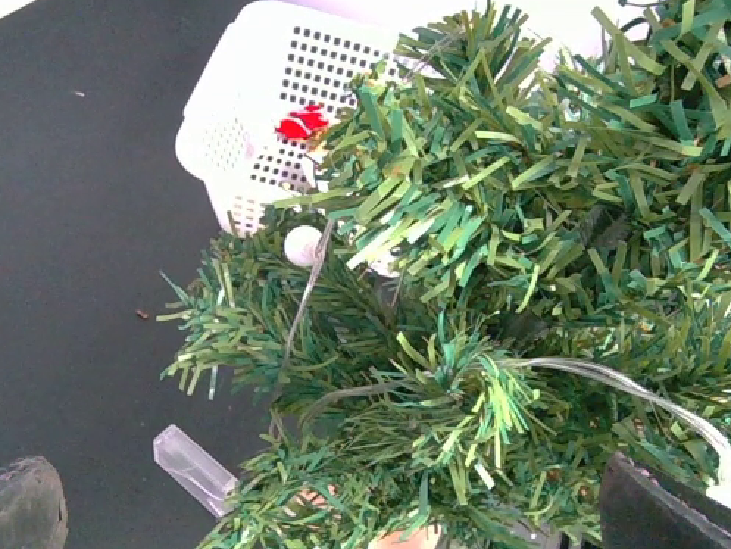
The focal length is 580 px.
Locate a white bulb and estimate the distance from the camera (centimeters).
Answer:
(302,243), 21.7 centimeters

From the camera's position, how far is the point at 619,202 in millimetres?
140

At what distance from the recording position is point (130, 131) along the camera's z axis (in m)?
0.558

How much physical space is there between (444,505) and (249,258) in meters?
0.131

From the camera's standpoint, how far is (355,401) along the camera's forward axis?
0.647ft

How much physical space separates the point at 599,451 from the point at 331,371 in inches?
3.74

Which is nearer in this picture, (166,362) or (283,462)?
(283,462)

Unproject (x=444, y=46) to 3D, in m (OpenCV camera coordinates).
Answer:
(0.023, -0.067, 0.173)

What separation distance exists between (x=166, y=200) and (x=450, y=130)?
429 millimetres

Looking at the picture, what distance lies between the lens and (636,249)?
15.2cm

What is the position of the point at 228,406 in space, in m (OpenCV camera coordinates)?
(-0.101, 0.098, 0.419)

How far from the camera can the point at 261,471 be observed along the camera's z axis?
0.609 feet

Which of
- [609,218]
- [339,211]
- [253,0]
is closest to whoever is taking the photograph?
[339,211]

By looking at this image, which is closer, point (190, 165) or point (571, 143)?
point (571, 143)

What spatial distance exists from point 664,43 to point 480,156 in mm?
43

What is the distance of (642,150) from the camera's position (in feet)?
0.422

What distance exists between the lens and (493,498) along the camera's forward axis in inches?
10.03

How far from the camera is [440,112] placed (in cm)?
13.7
